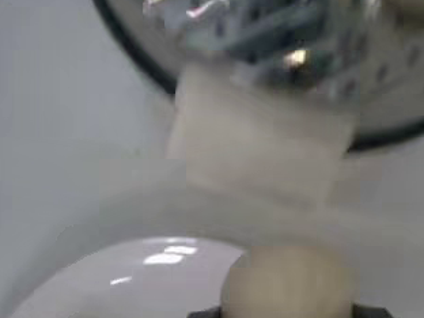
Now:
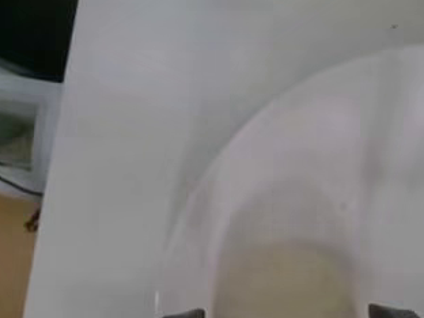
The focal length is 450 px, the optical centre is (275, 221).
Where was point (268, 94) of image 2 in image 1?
[77, 248]
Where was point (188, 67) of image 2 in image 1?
[19, 223]
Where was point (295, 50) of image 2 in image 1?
[101, 218]
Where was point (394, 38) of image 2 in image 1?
[173, 216]
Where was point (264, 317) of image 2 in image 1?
out of view
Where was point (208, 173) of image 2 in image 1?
[16, 312]
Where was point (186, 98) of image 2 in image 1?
[15, 246]
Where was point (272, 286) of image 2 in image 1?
out of view
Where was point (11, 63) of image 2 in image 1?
out of view
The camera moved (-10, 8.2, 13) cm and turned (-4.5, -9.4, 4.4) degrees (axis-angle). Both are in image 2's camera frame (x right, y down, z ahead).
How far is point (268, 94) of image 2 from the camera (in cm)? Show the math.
Same point in image 1: (77, 248)
Lens distortion: small
With the camera's turn undone = (77, 248) rotated by (4.5, 9.4, -4.4) degrees = (161, 224)
Parallax in y = 224 - 94 = 130 px
Pixels from centre = 224 - 221 = 3 px
Depth = (focal length * move down - pixels from centre * move ahead) / parallax = (450 * 8.2 - 3 * 13) / 130 = (3690 - 39) / 130 = 3651 / 130 = 28.1 cm
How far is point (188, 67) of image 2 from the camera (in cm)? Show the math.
Same point in image 1: (19, 223)
Lens distortion: small
With the camera's turn undone = (19, 223) rotated by (4.5, 9.4, -4.4) degrees = (108, 204)
Parallax in y = 204 - 67 = 137 px
Pixels from centre = 204 - 221 = -17 px
Depth = (focal length * move down - pixels from centre * move ahead) / parallax = (450 * 8.2 - (-17) * 13) / 137 = (3690 - (-221)) / 137 = 3911 / 137 = 28.5 cm
